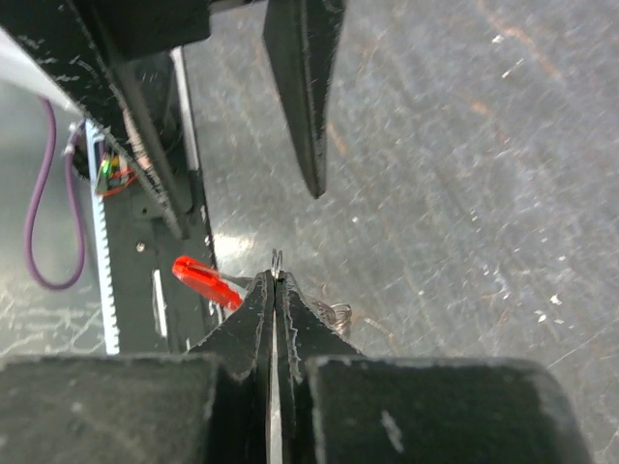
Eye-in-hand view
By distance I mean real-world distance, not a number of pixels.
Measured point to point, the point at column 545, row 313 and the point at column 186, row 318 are 382 millimeters apart.
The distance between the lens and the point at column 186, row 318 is 441 millimeters.
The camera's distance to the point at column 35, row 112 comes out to 485 millimeters.
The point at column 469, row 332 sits 450 millimeters from the camera.
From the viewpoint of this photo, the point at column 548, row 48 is 520 millimeters away.
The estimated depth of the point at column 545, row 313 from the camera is 456 millimeters.
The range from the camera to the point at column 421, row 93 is 505 millimeters.
